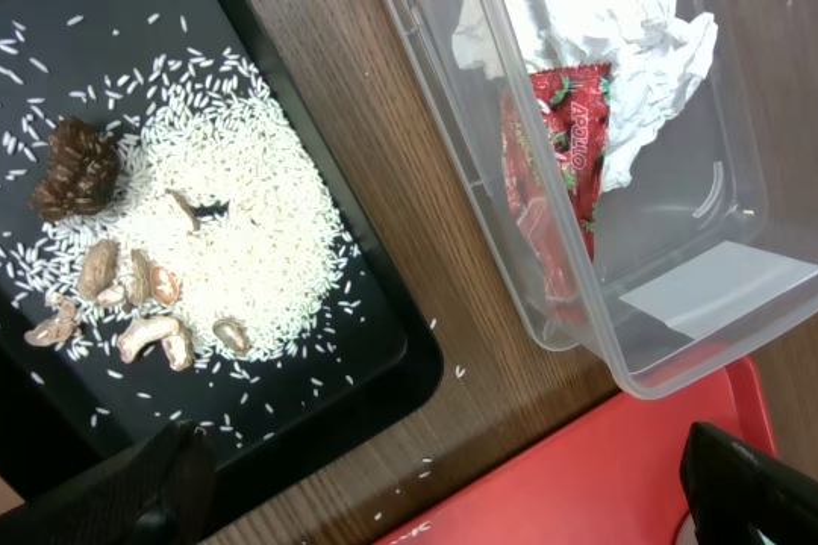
Question: How far forward of the tool tip is the black tray at (28, 429), along the tool axis?
Answer: Around 10 cm to go.

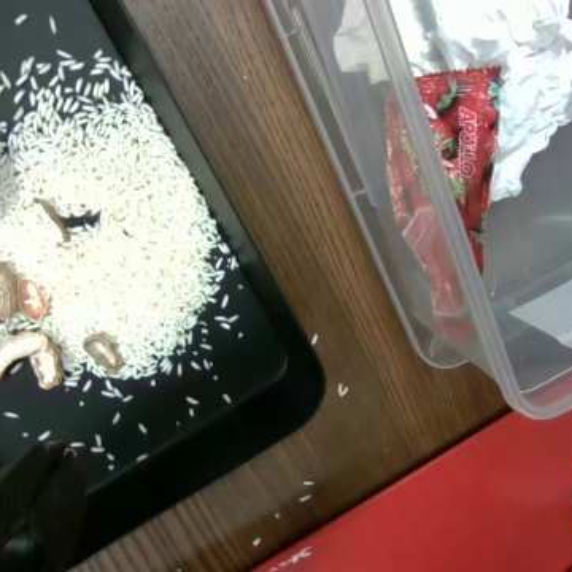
Question: How far forward of the tool tip is the black tray at (267, 371), along the tool axis?
Answer: Around 16 cm to go.

